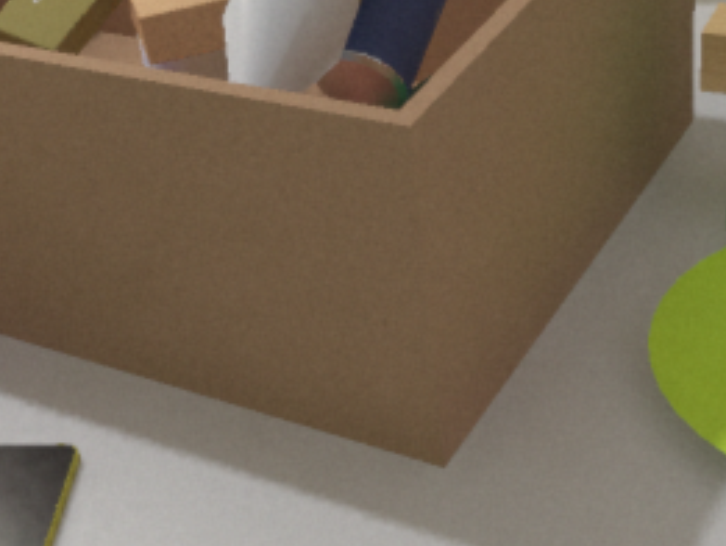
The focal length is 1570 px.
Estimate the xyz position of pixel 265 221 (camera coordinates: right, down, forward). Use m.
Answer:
(-0.052, -0.028, 0.844)

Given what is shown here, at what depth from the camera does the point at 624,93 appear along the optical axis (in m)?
1.016

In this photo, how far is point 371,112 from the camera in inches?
30.42

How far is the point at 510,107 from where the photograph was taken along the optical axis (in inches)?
33.86

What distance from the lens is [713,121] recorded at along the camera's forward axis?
115.6 centimetres

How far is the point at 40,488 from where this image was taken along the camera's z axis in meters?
0.889

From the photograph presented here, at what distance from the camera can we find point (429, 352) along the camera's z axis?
2.749 feet

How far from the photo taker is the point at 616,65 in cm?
99.2

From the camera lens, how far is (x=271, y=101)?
2.603 ft

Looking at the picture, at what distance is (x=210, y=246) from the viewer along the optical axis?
878 mm
